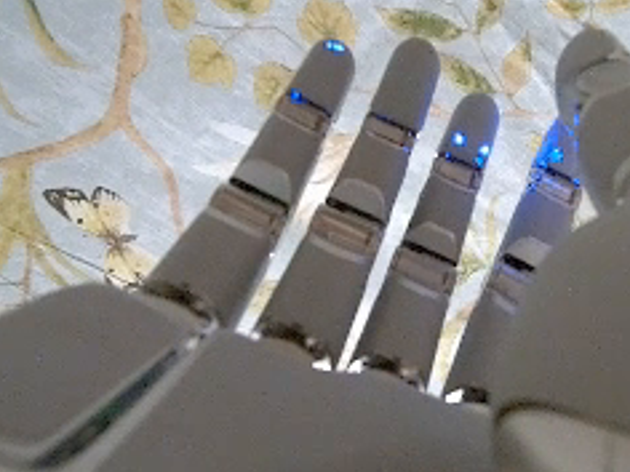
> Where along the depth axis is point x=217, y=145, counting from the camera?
375 mm
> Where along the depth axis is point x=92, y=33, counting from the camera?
354 mm
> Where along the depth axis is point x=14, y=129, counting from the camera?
392 mm
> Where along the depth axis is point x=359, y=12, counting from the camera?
322 mm
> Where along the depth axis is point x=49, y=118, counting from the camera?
384 mm
